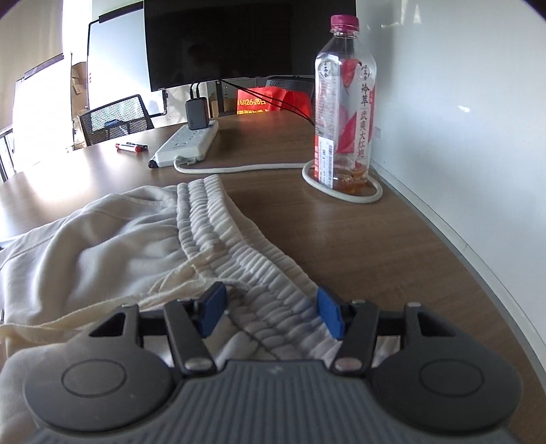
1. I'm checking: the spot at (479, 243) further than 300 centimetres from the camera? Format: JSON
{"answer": false}
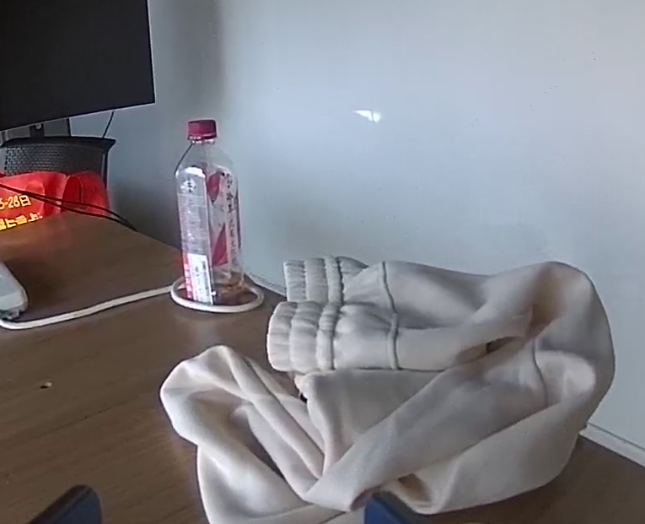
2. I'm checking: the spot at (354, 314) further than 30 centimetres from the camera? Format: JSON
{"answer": true}
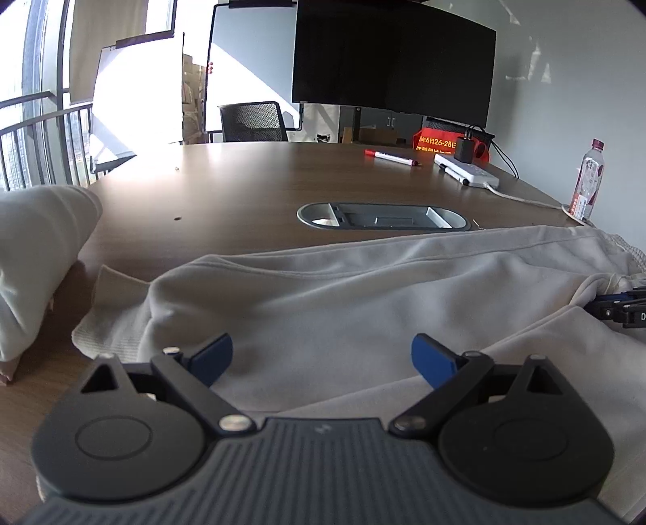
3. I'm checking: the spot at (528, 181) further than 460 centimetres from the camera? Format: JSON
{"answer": false}
